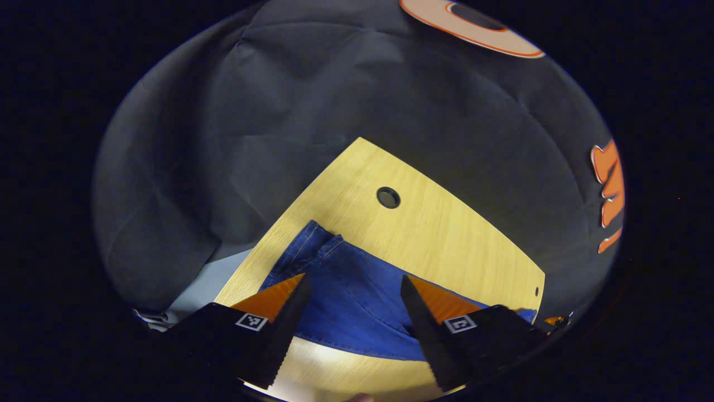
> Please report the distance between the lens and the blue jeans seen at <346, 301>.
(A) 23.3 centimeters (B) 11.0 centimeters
(A) 23.3 centimeters
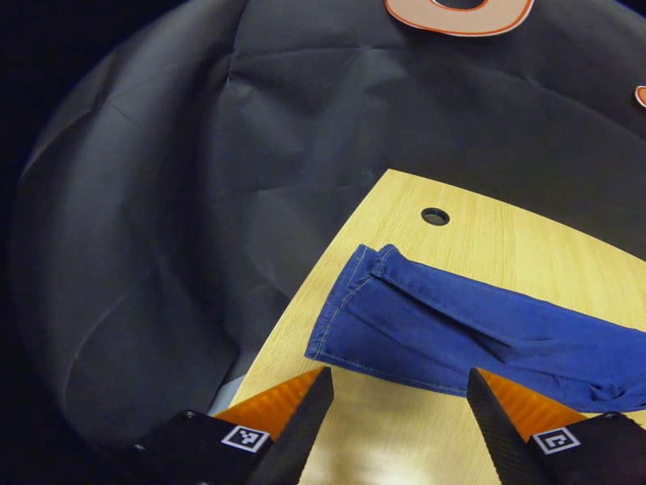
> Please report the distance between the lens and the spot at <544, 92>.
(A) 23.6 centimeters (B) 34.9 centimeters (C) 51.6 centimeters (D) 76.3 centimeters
(A) 23.6 centimeters
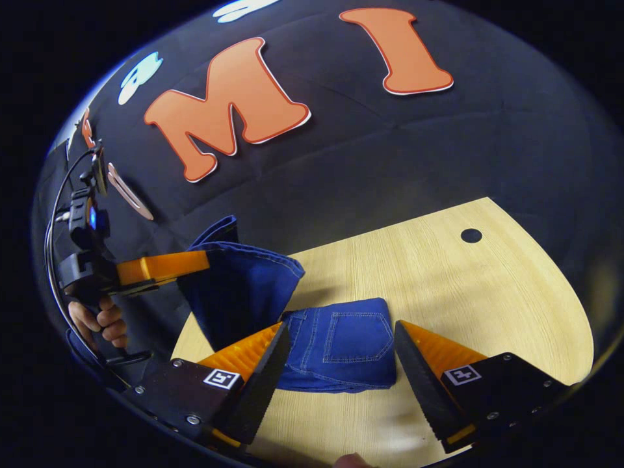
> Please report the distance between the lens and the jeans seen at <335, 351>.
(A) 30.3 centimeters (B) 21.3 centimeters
(A) 30.3 centimeters
